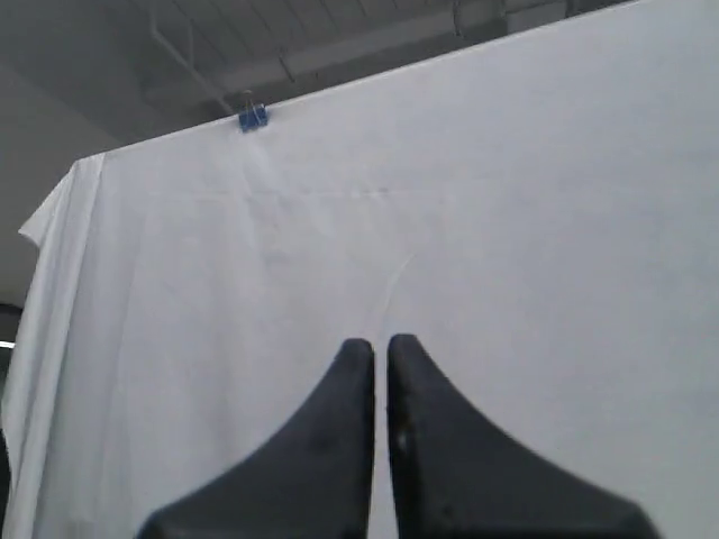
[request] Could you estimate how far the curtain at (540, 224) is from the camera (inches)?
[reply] approximately 16.5 in
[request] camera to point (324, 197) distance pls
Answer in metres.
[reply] approximately 0.520 m
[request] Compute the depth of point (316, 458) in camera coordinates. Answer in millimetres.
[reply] approximately 70 mm
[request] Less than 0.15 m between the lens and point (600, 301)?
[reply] no
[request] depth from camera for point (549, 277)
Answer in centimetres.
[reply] approximately 40.3 cm
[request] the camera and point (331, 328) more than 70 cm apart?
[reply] no
